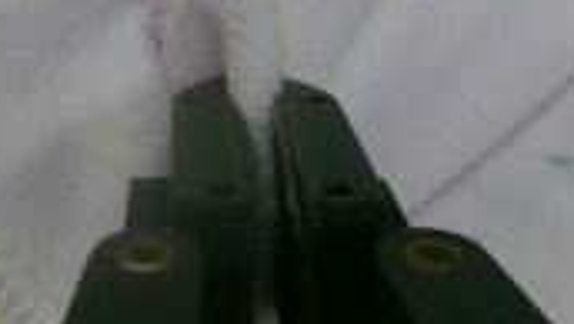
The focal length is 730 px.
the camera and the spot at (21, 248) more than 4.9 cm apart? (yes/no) Yes
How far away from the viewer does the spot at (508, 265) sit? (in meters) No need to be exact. 0.14 m
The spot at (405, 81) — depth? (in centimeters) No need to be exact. 14 cm
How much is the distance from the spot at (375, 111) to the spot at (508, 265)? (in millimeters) 37 mm
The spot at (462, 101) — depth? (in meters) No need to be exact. 0.14 m
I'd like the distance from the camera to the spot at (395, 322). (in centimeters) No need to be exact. 7 cm
